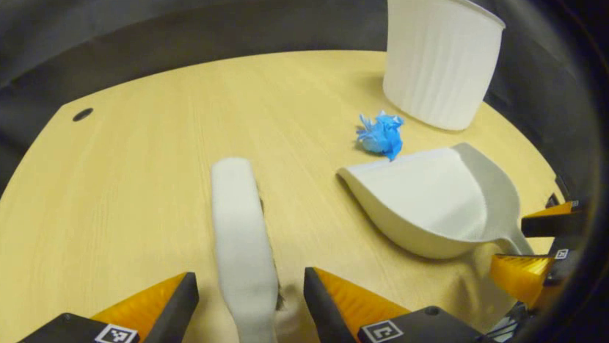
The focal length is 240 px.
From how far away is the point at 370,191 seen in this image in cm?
21.5

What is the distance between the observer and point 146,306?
81mm

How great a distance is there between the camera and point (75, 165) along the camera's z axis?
233 millimetres

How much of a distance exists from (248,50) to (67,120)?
50.9 cm

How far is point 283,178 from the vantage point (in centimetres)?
26.2

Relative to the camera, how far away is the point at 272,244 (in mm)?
204

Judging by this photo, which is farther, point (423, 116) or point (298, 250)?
point (423, 116)

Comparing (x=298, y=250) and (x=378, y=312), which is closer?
(x=378, y=312)

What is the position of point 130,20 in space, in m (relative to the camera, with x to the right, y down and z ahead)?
(-0.377, -0.419, 0.327)

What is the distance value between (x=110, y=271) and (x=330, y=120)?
0.37 meters

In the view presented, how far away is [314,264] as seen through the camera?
0.638ft

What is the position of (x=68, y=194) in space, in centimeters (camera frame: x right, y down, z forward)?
(-31.3, 3.8, 19.5)

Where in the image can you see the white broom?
(240, 233)

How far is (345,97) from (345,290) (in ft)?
1.25

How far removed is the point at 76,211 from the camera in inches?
7.16

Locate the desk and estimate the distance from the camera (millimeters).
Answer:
(130, 167), 247 millimeters

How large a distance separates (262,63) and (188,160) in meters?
0.39

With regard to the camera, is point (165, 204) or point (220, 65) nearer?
point (165, 204)

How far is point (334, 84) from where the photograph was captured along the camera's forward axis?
45.3cm
